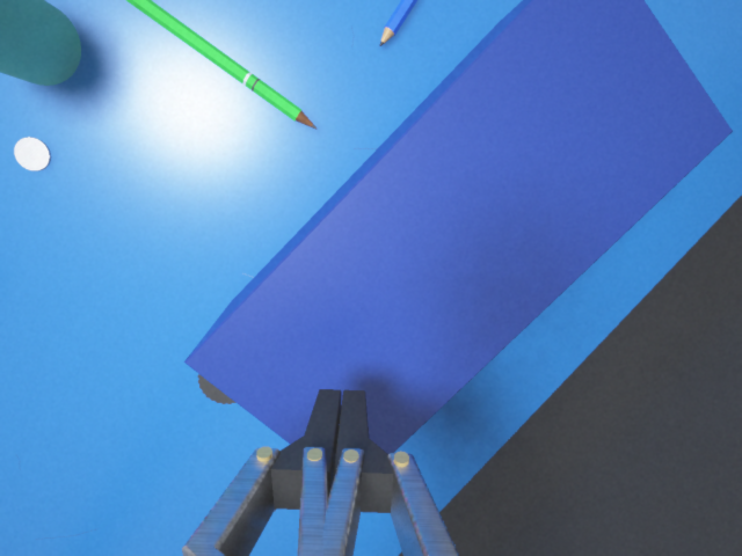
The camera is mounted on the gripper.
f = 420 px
Find the offset of the box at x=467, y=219 from the fingertip point, expressed in the gripper frame. (in metres) Count left and down and forward as positive.
-0.053, -0.059, 0.055
What's the distance to the pencil at x=222, y=60 from the camera position (metres)?
0.245
vertical distance from gripper axis to the coin at x=33, y=154 (end-effector frame) (metres)? Use signs: + is down.
-0.076
what's the side-to-side gap from the fingers to the coin at x=33, y=154
(in metres) Positive means left.
0.192
How far should the hand move laterally to line up with the pencil at x=222, y=60 (metres)? Use signs: + is left.
0.078
fingers to the spot at x=366, y=275 how far
(in metres)
0.058
